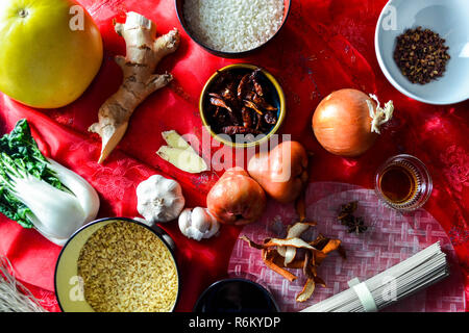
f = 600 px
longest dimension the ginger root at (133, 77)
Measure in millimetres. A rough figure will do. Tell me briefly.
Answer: Around 172 millimeters, longest side.
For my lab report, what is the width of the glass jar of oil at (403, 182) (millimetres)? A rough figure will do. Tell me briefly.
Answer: Looks like 64 millimeters.
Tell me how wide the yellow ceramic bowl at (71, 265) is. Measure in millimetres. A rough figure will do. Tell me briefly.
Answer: 138 millimeters
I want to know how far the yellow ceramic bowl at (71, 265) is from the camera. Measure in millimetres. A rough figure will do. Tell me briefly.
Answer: Around 661 millimeters.
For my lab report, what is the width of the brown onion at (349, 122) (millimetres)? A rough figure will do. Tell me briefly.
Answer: Something like 74 millimeters.
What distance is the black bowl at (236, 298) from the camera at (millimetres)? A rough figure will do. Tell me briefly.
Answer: 676 millimeters, roughly.
